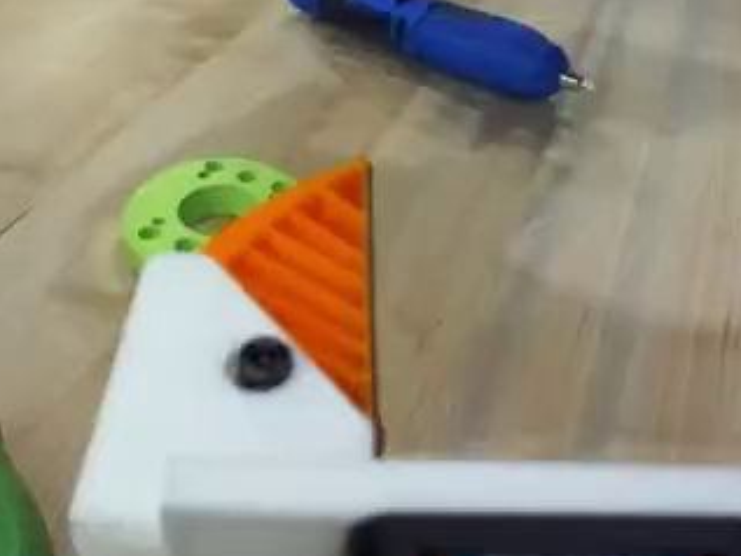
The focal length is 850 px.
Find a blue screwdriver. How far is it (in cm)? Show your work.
Position in the image: (482, 47)
Edges: (430, 67), (451, 3)
Span in the image = √((451 - 430)² + (67 - 3)²) = 67 px
Physical span ≈ 4.3 cm
Depth = focal length · physical span / span in the image = 850 · 4.3 / 67 = 54.6 cm
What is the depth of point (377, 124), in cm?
51.2
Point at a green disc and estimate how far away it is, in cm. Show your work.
Position in the image: (202, 190)
Edges: (122, 238), (266, 166)
Span in the image = √((266 - 122)² + (238 - 166)²) = 161 px
Physical span ≈ 8.2 cm
Depth = focal length · physical span / span in the image = 850 · 8.2 / 161 = 43.3 cm
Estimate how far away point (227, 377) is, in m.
0.130
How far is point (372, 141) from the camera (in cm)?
49.8
